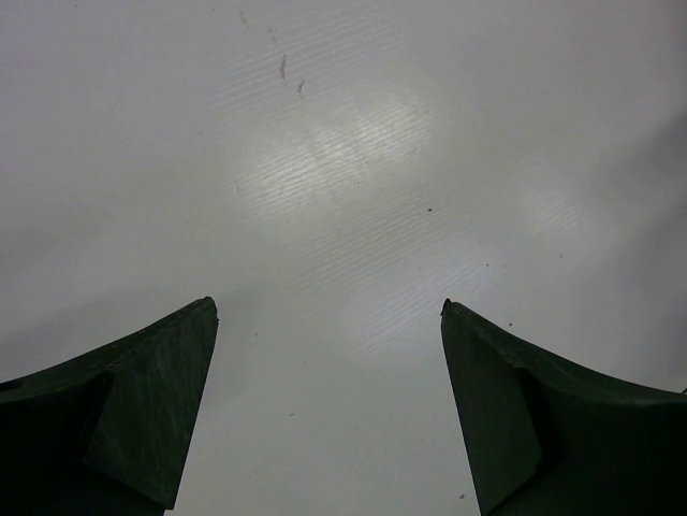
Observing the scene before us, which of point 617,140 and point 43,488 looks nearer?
point 43,488

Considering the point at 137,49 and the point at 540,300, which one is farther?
the point at 540,300

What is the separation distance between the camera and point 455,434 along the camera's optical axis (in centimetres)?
37.3

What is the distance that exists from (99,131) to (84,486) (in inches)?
9.27

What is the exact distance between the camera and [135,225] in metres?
0.26

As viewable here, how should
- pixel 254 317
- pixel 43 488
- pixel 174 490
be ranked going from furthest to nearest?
pixel 254 317 > pixel 174 490 > pixel 43 488

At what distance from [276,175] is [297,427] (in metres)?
0.19

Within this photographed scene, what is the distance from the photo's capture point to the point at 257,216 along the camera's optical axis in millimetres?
291

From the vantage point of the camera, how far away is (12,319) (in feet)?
0.80

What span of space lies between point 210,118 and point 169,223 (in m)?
0.07

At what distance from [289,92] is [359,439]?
26.8 cm

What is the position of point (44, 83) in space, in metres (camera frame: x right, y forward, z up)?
(-0.175, 0.240, 0.101)

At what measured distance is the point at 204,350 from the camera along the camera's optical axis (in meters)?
0.14

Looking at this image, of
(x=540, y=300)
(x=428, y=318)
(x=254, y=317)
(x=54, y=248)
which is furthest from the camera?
(x=540, y=300)

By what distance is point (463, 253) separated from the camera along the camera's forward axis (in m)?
0.36

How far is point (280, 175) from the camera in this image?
294mm

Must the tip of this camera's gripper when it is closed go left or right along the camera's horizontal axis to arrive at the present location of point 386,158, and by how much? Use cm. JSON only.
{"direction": "right", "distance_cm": 3.7}

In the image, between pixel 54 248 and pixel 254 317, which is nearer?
pixel 54 248

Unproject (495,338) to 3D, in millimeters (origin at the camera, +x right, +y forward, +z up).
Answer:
(37, 106, -20)

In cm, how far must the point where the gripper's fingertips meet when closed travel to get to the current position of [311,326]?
16.8

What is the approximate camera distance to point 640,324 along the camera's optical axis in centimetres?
45.3

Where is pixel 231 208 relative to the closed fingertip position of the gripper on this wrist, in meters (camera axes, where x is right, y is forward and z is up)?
(-0.072, 0.135, 0.053)

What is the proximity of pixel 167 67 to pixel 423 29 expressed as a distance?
0.19m

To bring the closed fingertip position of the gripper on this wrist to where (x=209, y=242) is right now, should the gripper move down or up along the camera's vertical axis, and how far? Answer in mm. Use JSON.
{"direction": "up", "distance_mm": 29}

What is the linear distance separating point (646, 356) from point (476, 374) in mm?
465

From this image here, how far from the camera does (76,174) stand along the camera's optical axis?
0.819 feet

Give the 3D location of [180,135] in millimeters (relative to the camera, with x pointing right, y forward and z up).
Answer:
(-107, 269, 79)
